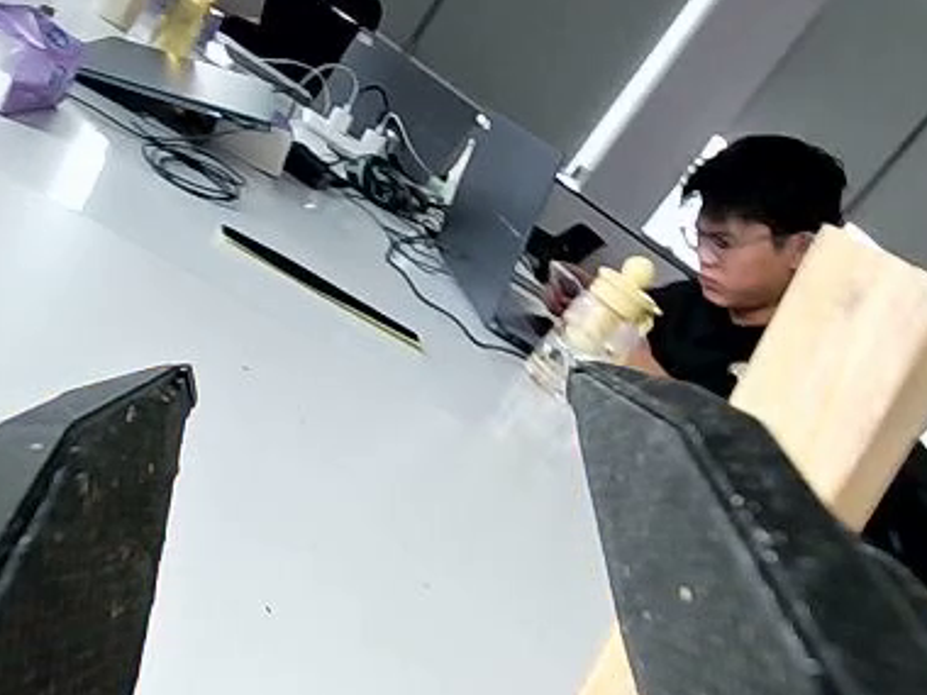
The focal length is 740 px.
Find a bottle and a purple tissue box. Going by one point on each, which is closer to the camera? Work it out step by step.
Bottle: at (606, 323), depth ≈ 84.3 cm
Purple tissue box: at (3, 54), depth ≈ 54.2 cm
Comparison: 54.2 < 84.3
Closer: purple tissue box
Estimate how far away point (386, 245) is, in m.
1.01
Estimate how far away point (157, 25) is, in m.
1.13
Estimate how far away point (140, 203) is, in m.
0.58
